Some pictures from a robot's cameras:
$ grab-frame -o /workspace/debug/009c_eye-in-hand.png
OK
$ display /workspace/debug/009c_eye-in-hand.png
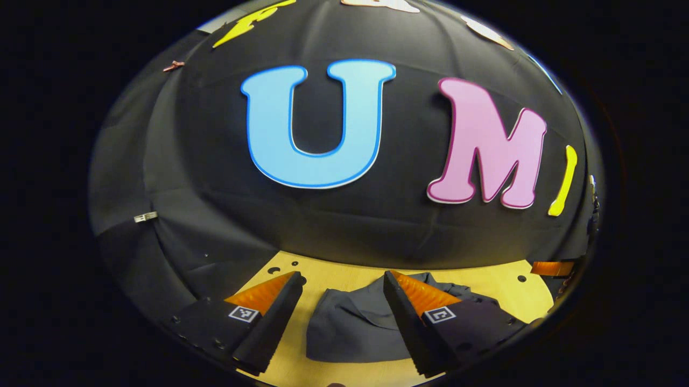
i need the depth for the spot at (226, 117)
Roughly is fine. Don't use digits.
thirty-two centimetres
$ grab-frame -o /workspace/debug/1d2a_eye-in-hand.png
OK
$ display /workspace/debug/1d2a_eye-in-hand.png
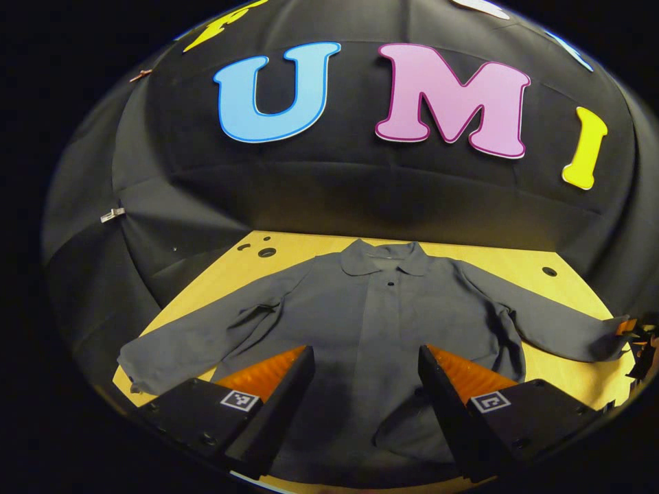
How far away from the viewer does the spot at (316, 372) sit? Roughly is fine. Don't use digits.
twenty-seven centimetres
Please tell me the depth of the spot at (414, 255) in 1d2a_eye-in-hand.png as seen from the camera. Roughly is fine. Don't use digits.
fifty-four centimetres
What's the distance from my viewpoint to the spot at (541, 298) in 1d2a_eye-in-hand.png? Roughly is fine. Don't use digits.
twenty-seven centimetres
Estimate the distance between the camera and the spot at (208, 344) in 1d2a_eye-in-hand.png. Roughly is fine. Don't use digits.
thirty-two centimetres
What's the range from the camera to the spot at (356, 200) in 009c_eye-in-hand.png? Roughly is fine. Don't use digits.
thirty-seven centimetres
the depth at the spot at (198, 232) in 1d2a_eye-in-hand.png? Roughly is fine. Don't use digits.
seventy-three centimetres
